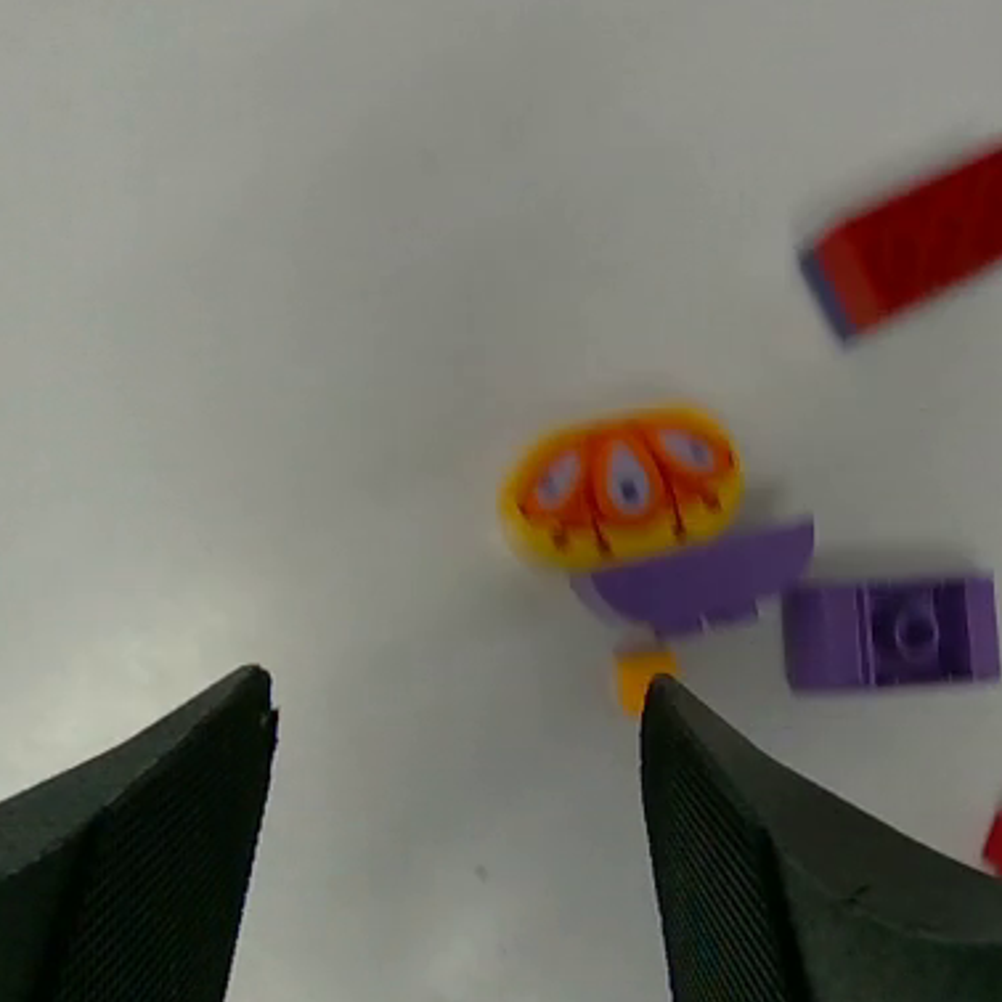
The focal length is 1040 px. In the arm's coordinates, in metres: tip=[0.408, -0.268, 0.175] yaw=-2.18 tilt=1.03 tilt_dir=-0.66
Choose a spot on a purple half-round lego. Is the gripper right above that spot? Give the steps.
Purple half-round lego: at (711, 584)
Spot straight below the gripper: (429, 702)
Error right in the picture ≈ 0.073 m
Error up in the picture ≈ 0.032 m
Picture right, in the arm's axes = (cos(yaw), sin(yaw)) = (cos(-2.18), sin(-2.18)) = (-0.572, -0.820)
Picture up, in the arm's axes = (-sin(yaw), cos(yaw)) = (0.820, -0.572)
Move = error right * picture right + error up * picture up = 0.073 * (-0.572, -0.820) + 0.032 * (0.820, -0.572) = (-0.016, -0.078) m
Target = tip + move = (0.408, -0.268) + (-0.016, -0.078) = (0.392, -0.346) m
Distance to move = sqrt((-0.016)^2 + (-0.078)^2) = 0.080 m
Lined up (within 0.02 m)? 0.080 >= 0.02, so no
